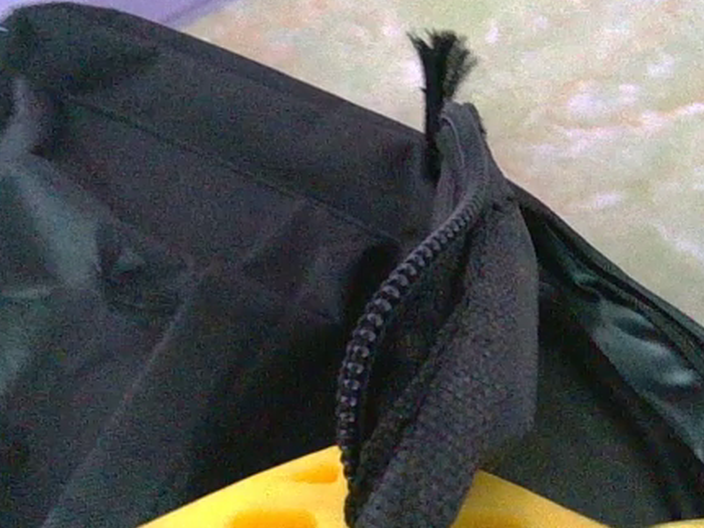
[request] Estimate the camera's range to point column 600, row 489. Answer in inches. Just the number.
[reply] 9.9
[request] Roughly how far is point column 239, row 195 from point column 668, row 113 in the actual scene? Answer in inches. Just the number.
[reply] 9.1
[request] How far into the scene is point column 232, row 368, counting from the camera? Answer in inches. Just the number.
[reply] 10.7
